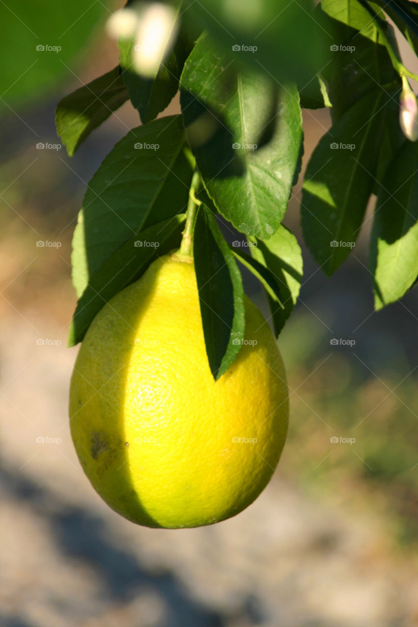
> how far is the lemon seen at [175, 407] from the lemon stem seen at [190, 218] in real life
It's about 6.5 cm.
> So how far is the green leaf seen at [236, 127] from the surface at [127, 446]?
~11.0 cm
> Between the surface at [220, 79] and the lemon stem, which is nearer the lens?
The surface at [220, 79], I think.
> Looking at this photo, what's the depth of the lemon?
Roughly 27.6 cm.
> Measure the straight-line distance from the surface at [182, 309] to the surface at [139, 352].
Around 2.1 cm, point to point.
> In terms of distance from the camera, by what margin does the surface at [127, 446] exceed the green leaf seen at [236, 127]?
Depth difference is 3.7 cm.
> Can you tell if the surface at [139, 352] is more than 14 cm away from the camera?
Yes
